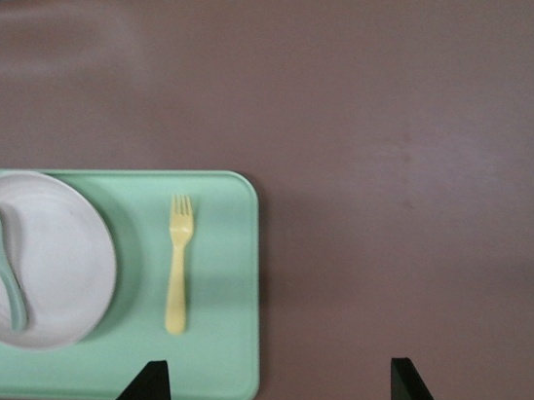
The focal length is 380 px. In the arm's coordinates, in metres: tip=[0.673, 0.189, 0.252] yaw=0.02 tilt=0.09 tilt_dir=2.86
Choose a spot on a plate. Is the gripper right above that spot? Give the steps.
Plate: pixel (59, 247)
Going straight down, the gripper lands at: (313, 261)
Gap right in the image ≈ -0.287 m
Gap up in the image ≈ 0.017 m
Image right, in the arm's axes = (cos(yaw), sin(yaw)) = (cos(0.02), sin(0.02)) = (1.000, 0.020)
Image up, in the arm's axes = (-sin(yaw), cos(yaw)) = (-0.020, 1.000)
Move = gap right × image right + gap up × image up = -0.287 × (1.000, 0.020) + 0.017 × (-0.020, 1.000) = (-0.287, 0.011) m
Goal = tip + move = (0.673, 0.189) + (-0.287, 0.011) = (0.386, 0.200) m
Distance to move = √((-0.287)² + 0.011²) = 0.287 m
Lined up (within 0.02 m)? 0.287 ≥ 0.02, so no
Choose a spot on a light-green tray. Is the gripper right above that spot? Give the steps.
Light-green tray: pixel (212, 359)
Going straight down, the gripper lands at: (313, 261)
Gap right in the image ≈ -0.115 m
Gap up in the image ≈ -0.113 m
Image right, in the arm's axes = (cos(yaw), sin(yaw)) = (cos(0.02), sin(0.02)) = (1.000, 0.020)
Image up, in the arm's axes = (-sin(yaw), cos(yaw)) = (-0.020, 1.000)
Move = gap right × image right + gap up × image up = -0.115 × (1.000, 0.020) + (-0.113) × (-0.020, 1.000) = (-0.113, -0.115) m
Goal = tip + move = (0.673, 0.189) + (-0.113, -0.115) = (0.560, 0.074) m
Distance to move = √((-0.113)² + (-0.115)²) = 0.161 m
Lined up (within 0.02 m)? 0.161 ≥ 0.02, so no
